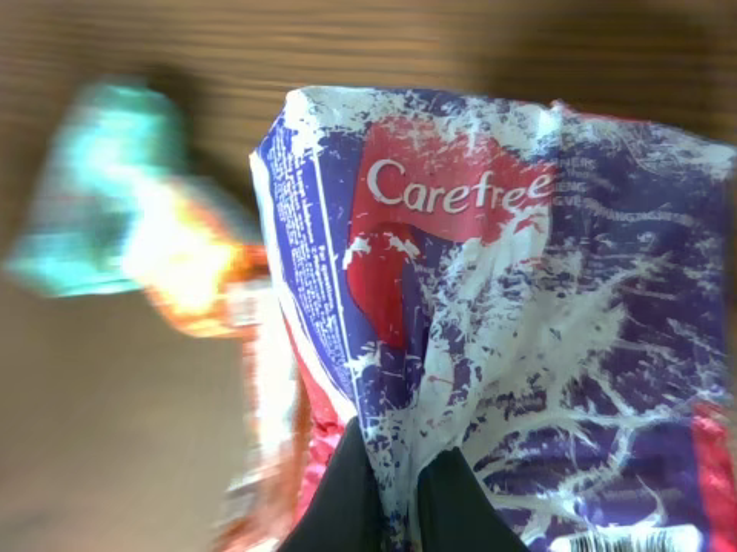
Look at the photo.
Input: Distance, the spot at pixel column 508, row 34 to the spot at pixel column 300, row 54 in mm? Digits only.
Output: 93
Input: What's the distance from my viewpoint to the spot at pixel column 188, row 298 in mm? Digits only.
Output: 228
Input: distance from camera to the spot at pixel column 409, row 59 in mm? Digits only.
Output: 207
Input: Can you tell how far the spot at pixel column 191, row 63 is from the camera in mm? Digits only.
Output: 252
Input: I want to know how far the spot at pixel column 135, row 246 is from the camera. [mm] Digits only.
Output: 238
